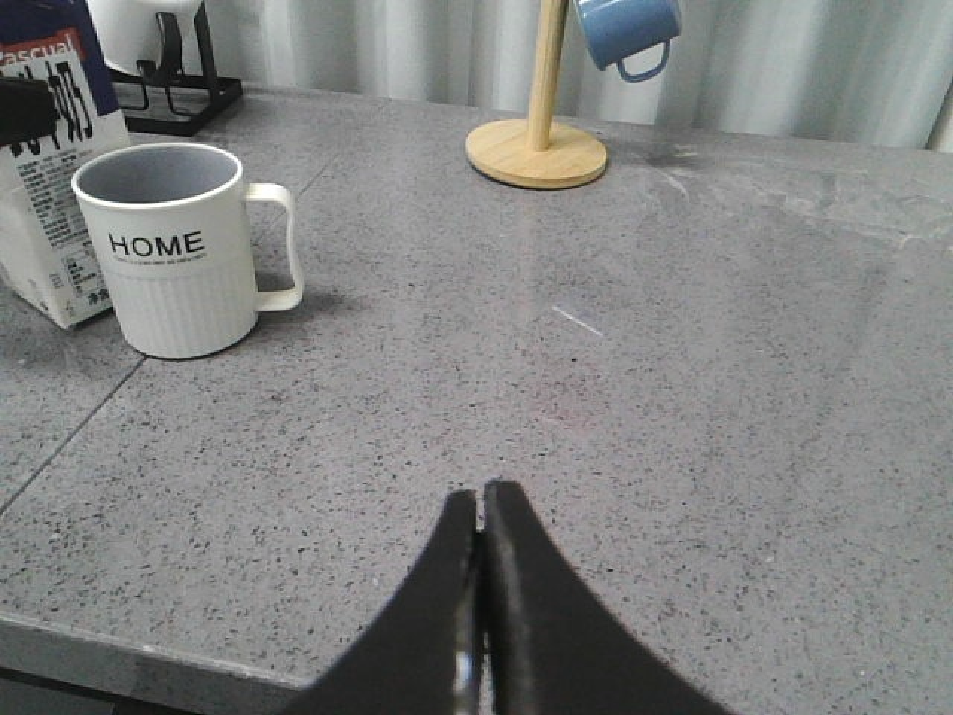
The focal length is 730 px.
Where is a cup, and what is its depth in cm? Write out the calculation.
Position in the image: (180, 179)
Endpoints: (165, 143), (233, 341)
Size in the image = √((233 − 165)² + (341 − 143)²) = 209 px
True size ≈ 11.6 cm
Distance = focal length × true size ÷ size in the image = 730 × 11.6 ÷ 209 = 40.5 cm
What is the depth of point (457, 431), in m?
0.376
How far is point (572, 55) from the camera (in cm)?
77.2
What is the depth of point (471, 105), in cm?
82.2
